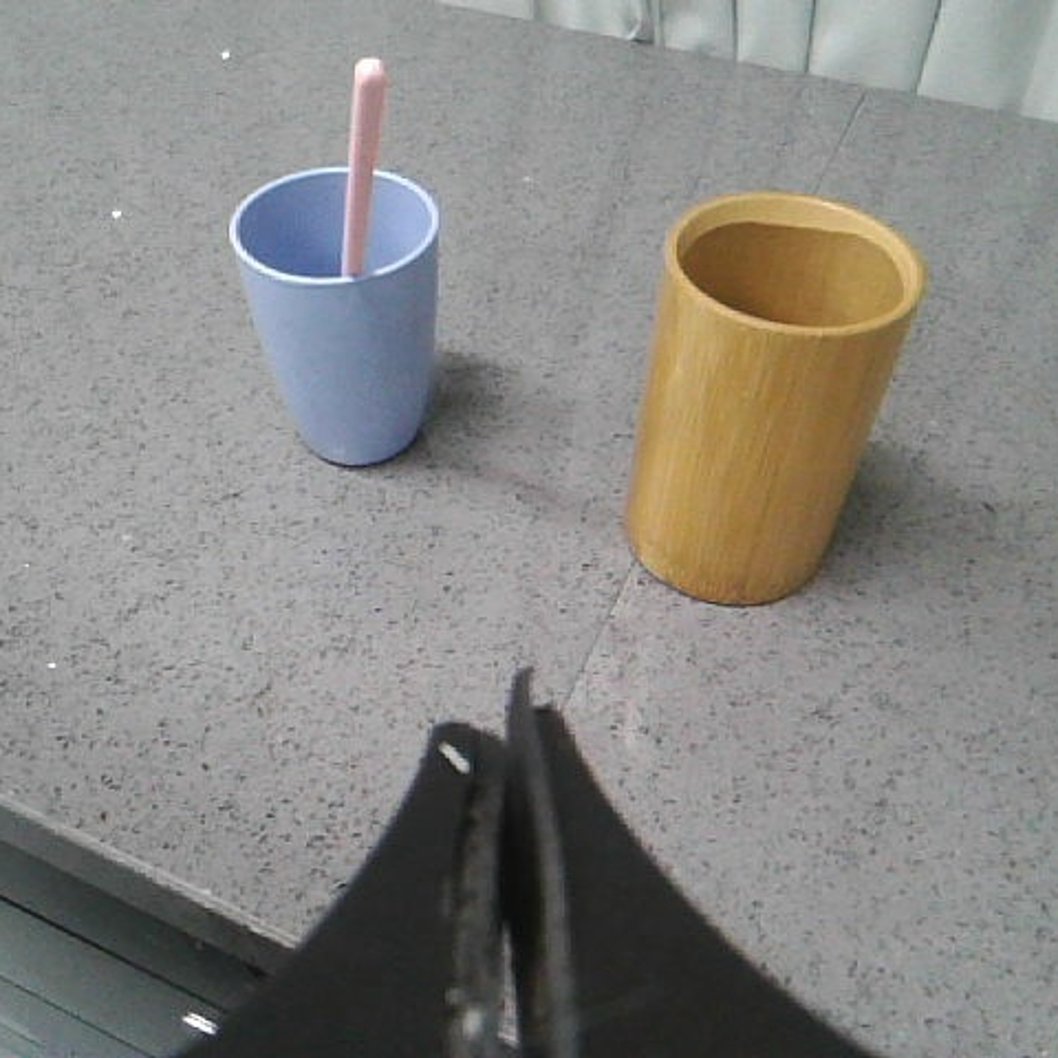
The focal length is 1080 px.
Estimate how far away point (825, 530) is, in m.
0.40
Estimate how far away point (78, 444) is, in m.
0.48
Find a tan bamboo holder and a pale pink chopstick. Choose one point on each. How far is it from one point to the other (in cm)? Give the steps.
Tan bamboo holder: at (787, 292), depth ≈ 39.7 cm
Pale pink chopstick: at (366, 109), depth ≈ 30.0 cm
Gap across the image ≈ 14.7 cm
Depth gap = 39.7 - 30.0 = 9.7 cm
Straight-line distance = √(gap across the image² + depth gap²) = √(14.7² + 9.7²) = 17.6 cm
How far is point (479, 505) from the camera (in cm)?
45.5
